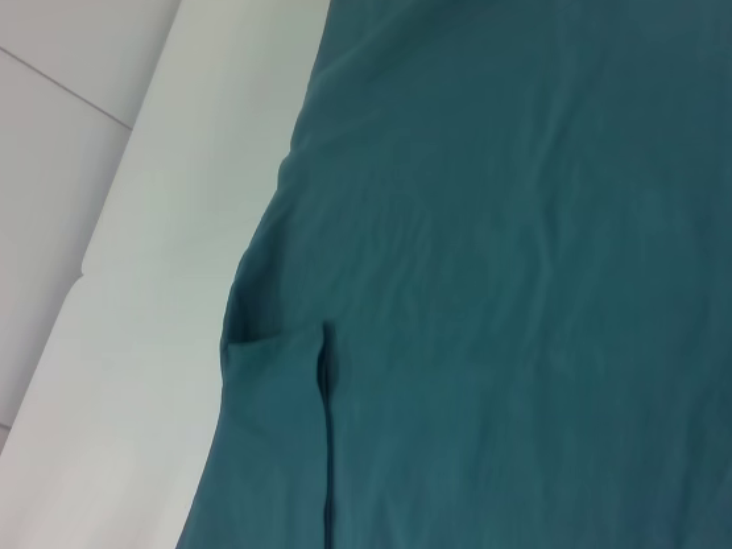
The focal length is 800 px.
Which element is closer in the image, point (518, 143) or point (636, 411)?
point (636, 411)

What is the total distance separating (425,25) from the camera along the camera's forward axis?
57.0 cm

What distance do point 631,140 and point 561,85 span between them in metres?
0.070

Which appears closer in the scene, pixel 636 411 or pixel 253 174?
pixel 636 411

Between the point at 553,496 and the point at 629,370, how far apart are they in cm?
6.3

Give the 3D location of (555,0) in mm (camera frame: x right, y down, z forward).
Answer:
(114, -164, 484)

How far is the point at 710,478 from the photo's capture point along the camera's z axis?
0.971 feet

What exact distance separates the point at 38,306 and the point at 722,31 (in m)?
0.745

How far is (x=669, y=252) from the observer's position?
350 millimetres

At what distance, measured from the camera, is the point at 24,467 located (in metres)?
0.772

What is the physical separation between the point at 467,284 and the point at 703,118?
14.1 centimetres

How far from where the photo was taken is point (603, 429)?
1.103 ft

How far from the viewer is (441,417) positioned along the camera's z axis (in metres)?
0.404

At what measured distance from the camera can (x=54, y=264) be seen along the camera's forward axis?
35.45 inches

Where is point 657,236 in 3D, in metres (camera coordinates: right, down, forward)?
(0.130, -0.017, 0.359)

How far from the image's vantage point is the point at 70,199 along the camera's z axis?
3.020 feet

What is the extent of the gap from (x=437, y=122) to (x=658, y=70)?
0.506 ft

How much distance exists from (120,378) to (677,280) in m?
0.507

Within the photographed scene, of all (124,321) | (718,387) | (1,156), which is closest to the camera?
(718,387)

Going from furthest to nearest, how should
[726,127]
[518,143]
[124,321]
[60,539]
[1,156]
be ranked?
[1,156]
[124,321]
[60,539]
[518,143]
[726,127]

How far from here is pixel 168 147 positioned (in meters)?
0.863

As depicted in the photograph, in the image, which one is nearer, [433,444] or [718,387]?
[718,387]

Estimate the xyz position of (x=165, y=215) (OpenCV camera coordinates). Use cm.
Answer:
(-19.7, -5.8, 78.8)
